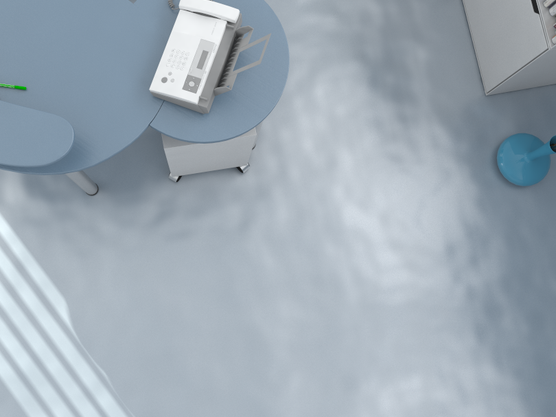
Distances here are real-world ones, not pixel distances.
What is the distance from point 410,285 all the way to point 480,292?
13.6 inches

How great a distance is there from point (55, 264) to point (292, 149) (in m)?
1.22

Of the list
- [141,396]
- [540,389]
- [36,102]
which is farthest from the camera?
[540,389]

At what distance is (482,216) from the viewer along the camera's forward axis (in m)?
2.99

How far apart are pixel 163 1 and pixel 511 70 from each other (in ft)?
5.28

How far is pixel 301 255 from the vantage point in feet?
9.38

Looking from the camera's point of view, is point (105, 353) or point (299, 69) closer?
point (105, 353)

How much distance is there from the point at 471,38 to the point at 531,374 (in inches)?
65.5

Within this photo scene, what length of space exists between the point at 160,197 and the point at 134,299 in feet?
1.58

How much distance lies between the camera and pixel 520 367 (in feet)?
9.53

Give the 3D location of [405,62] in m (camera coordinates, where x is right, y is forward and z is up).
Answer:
(0.63, 3.06, 0.72)

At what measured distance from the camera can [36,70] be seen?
81.7 inches

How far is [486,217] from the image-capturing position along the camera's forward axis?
299 centimetres

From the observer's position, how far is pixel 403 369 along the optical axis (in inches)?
112

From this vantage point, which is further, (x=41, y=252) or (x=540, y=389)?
(x=540, y=389)

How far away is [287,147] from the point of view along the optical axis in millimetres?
2926

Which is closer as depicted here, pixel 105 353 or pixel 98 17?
pixel 98 17

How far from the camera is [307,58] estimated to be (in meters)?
3.00

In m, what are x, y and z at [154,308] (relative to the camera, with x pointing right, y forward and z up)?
(-0.56, 2.74, -0.45)

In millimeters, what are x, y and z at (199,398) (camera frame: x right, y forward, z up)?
(-353, 2711, -850)

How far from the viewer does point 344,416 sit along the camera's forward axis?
9.11 ft

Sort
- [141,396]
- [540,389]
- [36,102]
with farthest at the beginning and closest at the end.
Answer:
[540,389]
[141,396]
[36,102]

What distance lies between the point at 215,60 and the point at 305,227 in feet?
3.47
